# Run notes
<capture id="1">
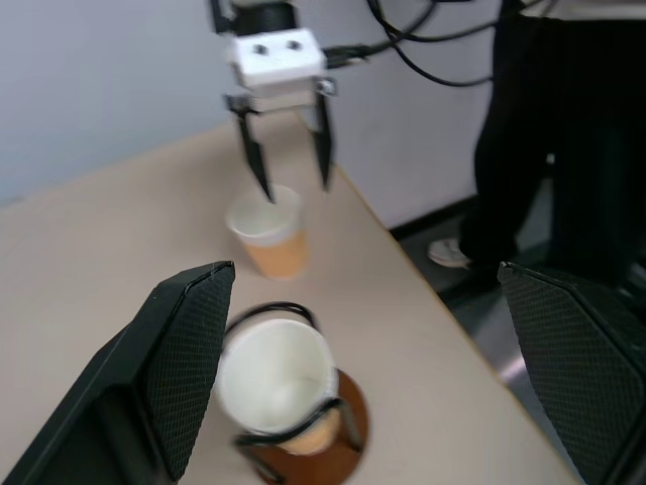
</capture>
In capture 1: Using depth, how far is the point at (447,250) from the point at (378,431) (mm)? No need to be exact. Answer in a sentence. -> I get 958 millimetres.
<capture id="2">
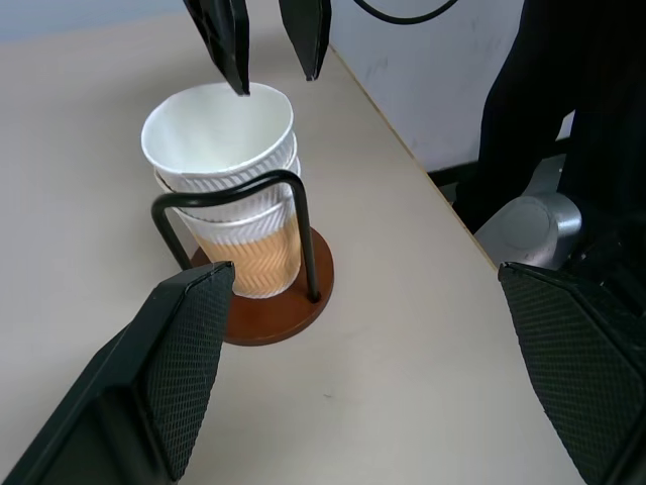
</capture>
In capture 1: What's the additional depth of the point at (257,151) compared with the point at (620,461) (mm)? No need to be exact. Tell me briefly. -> Estimated 244 millimetres.
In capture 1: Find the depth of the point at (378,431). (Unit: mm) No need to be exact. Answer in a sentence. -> I'd say 319 millimetres.
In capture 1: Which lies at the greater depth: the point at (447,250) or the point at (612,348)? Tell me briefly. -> Farther: the point at (447,250)
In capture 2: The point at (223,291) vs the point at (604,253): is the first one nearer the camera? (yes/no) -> Yes.
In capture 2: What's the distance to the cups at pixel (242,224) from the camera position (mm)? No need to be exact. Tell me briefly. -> Somewhere near 198 millimetres.
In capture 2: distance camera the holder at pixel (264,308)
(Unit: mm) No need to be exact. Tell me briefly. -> Maybe 265 millimetres.
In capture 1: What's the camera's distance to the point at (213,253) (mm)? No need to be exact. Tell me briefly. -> Somewhere near 458 millimetres.
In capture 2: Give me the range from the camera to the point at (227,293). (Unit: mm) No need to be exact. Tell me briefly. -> Close to 99 millimetres.
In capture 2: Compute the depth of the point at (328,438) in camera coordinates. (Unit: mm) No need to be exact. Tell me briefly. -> 230 millimetres, roughly.
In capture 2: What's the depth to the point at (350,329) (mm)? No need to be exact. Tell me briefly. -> Maybe 268 millimetres.
